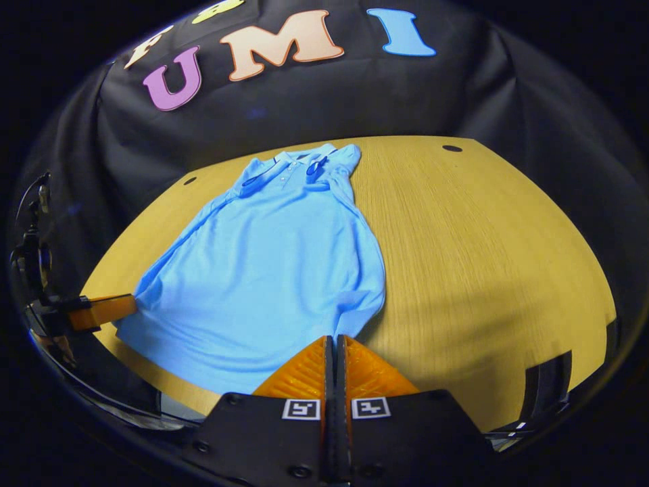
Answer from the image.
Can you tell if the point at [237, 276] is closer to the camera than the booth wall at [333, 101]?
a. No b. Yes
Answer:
b.
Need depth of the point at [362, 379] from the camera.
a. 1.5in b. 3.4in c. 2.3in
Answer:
b.
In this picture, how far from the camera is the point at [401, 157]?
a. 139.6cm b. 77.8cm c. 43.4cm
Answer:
c.
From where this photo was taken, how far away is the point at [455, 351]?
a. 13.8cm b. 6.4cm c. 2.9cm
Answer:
a.
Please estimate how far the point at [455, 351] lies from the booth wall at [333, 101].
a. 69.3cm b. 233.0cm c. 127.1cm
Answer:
a.
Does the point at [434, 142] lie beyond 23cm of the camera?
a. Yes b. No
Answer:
a.
